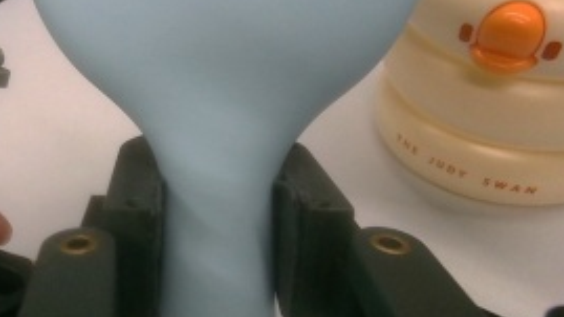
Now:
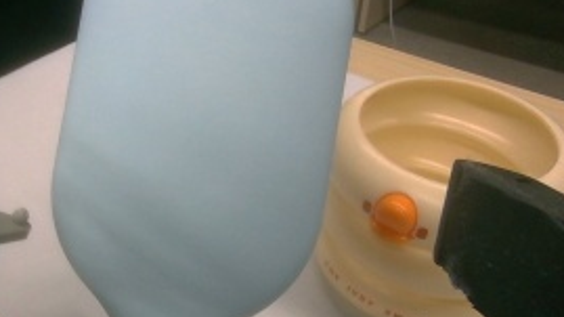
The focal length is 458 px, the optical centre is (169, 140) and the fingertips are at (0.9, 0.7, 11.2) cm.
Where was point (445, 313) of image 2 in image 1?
out of view
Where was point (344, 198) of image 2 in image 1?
[426, 38]
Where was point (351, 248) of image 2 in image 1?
[433, 107]
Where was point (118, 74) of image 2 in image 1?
out of view
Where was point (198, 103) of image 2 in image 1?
out of view
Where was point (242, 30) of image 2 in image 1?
out of view
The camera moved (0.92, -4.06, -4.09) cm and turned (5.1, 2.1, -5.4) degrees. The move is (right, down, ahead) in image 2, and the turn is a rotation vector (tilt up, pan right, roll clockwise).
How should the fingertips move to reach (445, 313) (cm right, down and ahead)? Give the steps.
Same point in image 1: out of view, so can't triangulate
Depth by eye ≈ 21.2 cm
Right of the camera ≈ 13.0 cm
Down from the camera ≈ 8.1 cm
From the fingertips = (right, down, depth) - fingertips = (13.0, 8.1, 21.2) - (0.9, 0.7, 11.2) = (12.1, 7.4, 10.0) cm
If I closed now, would that point be between the fingertips? no
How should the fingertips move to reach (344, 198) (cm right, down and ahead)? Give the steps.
Same point in image 1: (426, 38)
Lens distortion: small
Without the rotation = (426, 38) rotated by (-5.1, -2.1, 5.4) degrees = (407, 104)
Shift in y = 104 - 198 = -94 px
Pixels from centre = 104 - 140 = -36 px
Depth = (focal length × move down - pixels from centre × move ahead) / shift = (458 × (-4.06) - (-36) × (-4.09)) / (-94) = (-1859.48 - 147.24) / (-94) = -2006.72 / (-94) = 21.3 cm
Right of the camera = (x - centre x) × depth / focal length = (344 - 169) × 21.3 / 458 = 8.1 cm
Down from the camera = (y - centre y) × depth / focal length = (198 - 140) × 21.3 / 458 = 2.7 cm
From the fingertips = (right, down, depth) - fingertips = (8.1, 2.7, 21.3) - (0.9, 0.7, 11.2) = (7.2, 2.0, 10.1) cm
If I closed now, would that point be between the fingertips? no
